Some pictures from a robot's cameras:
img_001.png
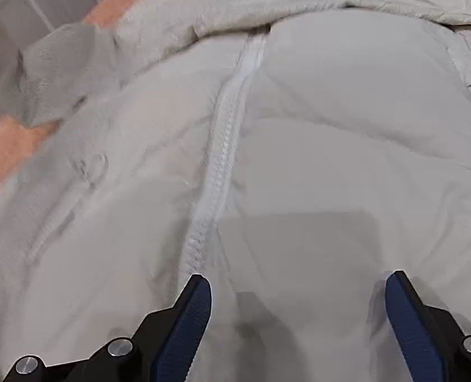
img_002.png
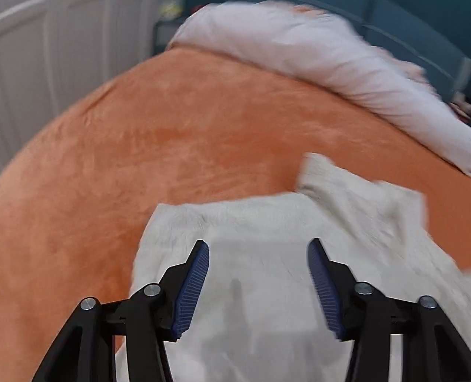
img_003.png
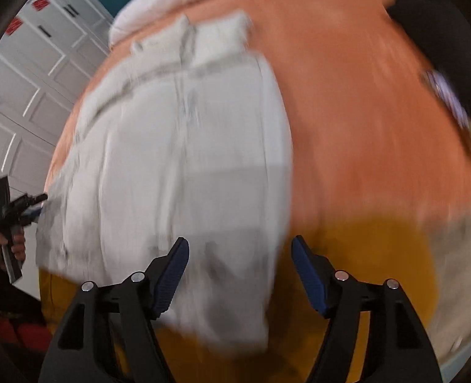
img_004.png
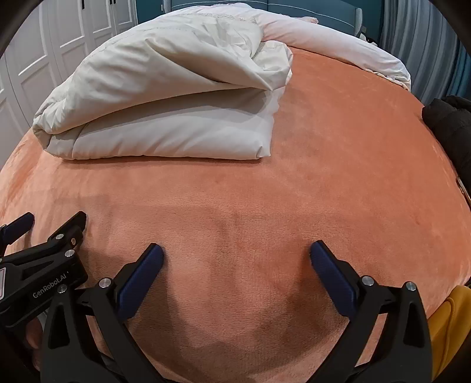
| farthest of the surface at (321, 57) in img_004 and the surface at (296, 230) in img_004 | surface at (321, 57) in img_004 |
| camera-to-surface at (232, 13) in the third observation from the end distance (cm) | 64.1 |
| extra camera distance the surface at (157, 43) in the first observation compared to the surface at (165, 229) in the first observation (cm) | 19.8 |
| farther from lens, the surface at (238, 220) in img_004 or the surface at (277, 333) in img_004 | surface at (238, 220) in img_004 |
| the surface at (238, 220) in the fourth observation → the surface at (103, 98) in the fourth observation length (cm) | 13.2 |
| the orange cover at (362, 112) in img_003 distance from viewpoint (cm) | 18.3 |
